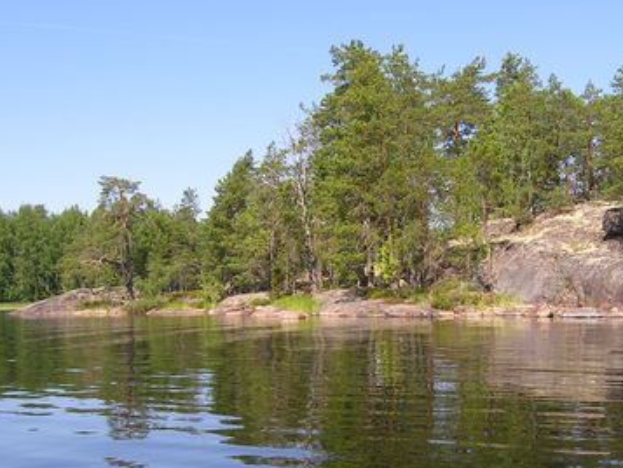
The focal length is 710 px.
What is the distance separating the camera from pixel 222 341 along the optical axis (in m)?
37.4

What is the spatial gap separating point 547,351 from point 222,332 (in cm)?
2386

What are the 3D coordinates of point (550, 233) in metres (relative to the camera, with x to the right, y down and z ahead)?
(22.39, -0.14, 64.62)

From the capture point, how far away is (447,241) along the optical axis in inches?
2650

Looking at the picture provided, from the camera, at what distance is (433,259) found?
2680 inches

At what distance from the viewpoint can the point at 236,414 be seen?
612 inches

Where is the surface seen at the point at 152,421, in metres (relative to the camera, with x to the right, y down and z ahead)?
(-3.21, 3.86, 15.21)

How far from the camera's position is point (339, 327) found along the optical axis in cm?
4660

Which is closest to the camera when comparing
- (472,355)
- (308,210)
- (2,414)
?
(2,414)

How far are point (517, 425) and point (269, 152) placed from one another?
233ft

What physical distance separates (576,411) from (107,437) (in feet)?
29.6

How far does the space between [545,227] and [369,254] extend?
17571 millimetres

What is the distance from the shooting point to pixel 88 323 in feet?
219

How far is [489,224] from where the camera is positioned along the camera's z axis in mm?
73494

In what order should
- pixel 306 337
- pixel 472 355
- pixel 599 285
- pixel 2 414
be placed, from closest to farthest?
1. pixel 2 414
2. pixel 472 355
3. pixel 306 337
4. pixel 599 285

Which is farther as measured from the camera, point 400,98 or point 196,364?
point 400,98

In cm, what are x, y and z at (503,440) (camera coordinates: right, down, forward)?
(315, 342, 1135)

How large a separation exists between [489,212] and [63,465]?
63.7 meters

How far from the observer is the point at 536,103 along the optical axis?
75.3 m

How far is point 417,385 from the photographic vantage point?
18.4 m

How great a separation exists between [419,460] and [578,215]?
6166 cm

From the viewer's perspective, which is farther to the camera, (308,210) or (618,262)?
(308,210)

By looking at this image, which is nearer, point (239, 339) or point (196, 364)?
point (196, 364)
